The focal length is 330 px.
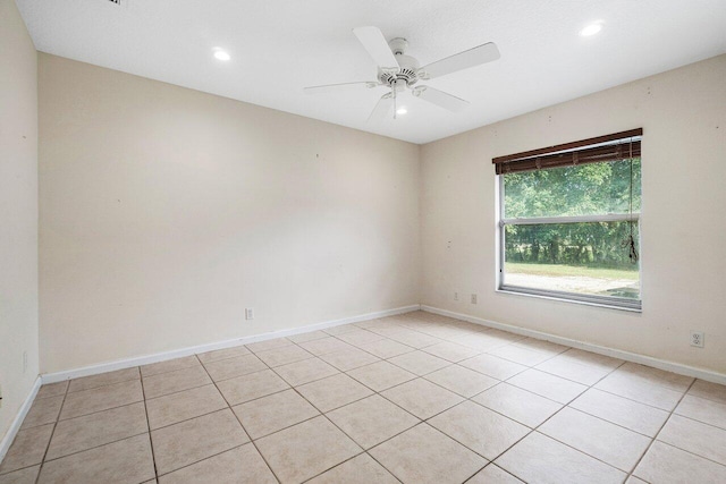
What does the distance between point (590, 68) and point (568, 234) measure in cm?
160

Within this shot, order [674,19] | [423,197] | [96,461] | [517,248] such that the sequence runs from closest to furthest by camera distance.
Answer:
1. [96,461]
2. [674,19]
3. [517,248]
4. [423,197]

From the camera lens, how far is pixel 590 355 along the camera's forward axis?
312 centimetres

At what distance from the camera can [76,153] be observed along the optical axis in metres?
2.61

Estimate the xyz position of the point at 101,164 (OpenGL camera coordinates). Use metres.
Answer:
(-2.15, 0.63, -2.71)

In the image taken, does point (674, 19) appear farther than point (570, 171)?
No

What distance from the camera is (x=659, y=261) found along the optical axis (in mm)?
2828

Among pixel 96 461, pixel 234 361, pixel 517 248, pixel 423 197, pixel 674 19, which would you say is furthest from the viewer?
pixel 423 197

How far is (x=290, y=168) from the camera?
3.76 meters

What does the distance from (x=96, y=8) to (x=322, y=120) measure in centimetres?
228

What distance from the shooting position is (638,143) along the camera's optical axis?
296 cm

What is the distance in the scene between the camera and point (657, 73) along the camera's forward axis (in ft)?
9.18

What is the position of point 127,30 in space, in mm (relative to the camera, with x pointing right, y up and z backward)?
(-1596, 1438, -2238)

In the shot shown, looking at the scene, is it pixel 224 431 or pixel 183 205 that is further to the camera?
pixel 183 205

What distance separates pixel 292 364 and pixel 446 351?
148 cm

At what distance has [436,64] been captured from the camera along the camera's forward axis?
2090mm

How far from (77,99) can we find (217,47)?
1248 millimetres

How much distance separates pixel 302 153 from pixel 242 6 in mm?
1884

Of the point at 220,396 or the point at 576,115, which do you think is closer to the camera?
the point at 220,396

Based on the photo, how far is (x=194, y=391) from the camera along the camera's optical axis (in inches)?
95.5

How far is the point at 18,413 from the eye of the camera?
1979 millimetres

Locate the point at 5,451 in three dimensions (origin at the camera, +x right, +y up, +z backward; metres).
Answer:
(-1.87, -1.09, -1.72)

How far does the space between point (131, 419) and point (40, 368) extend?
1077 mm
